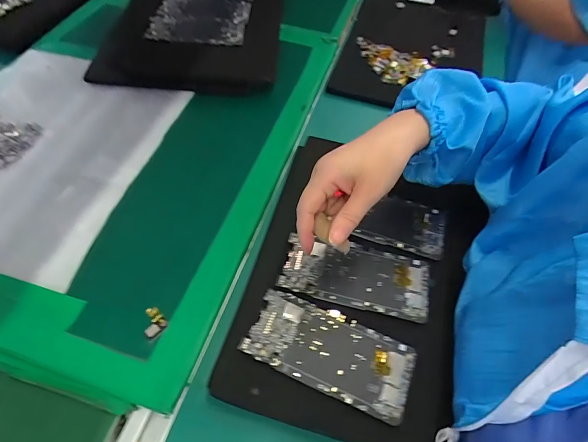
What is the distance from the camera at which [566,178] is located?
28.3cm

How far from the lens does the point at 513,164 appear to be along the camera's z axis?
372 mm

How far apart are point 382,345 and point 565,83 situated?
1.048 ft

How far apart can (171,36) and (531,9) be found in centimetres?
64.6

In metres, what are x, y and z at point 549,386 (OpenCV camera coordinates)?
(0.149, 0.096, 0.213)

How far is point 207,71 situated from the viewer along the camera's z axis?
57.2 cm

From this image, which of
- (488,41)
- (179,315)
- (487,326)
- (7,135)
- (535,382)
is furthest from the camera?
(488,41)

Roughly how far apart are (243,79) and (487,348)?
48.2 cm

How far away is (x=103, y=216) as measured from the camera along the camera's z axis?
0.441 meters

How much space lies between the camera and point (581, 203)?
27.1 cm

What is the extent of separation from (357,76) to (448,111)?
32.4cm

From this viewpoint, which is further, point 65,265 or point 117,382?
point 65,265

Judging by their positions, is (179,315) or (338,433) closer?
(338,433)

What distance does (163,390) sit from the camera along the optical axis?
1.143 feet

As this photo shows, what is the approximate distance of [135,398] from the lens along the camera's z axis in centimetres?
34.3

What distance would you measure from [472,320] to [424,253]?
107 millimetres

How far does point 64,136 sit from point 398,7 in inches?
26.54

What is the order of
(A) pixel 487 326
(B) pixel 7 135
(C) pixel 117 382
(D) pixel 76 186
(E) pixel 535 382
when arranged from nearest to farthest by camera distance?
(E) pixel 535 382
(A) pixel 487 326
(C) pixel 117 382
(D) pixel 76 186
(B) pixel 7 135

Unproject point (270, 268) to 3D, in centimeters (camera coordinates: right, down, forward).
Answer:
(-3.3, 6.5, 50.4)

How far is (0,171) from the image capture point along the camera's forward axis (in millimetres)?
472

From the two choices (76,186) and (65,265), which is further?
(76,186)

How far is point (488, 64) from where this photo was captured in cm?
70.0

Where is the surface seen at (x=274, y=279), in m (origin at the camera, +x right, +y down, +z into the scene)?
(-0.027, 0.079, 0.504)
